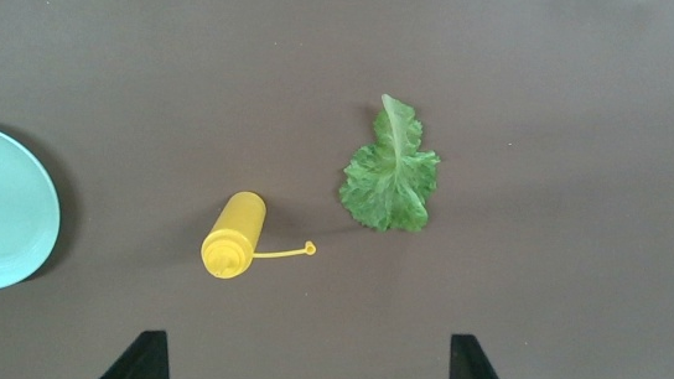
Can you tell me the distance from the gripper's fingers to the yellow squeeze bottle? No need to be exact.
28 centimeters
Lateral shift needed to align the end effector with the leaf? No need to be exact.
right by 7 centimeters
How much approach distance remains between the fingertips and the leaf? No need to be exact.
41 centimeters
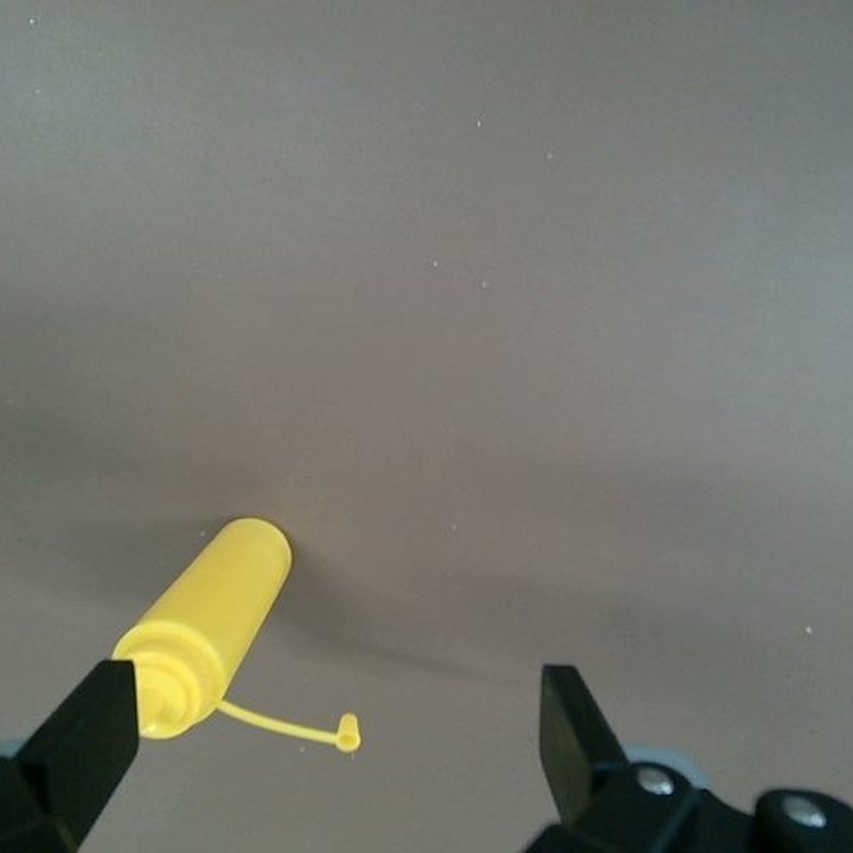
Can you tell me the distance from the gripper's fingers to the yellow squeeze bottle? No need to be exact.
13 centimeters
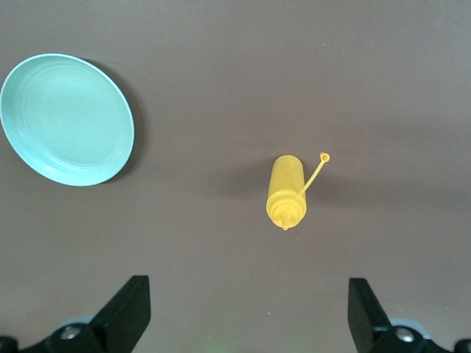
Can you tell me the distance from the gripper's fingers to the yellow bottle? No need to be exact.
22 centimeters
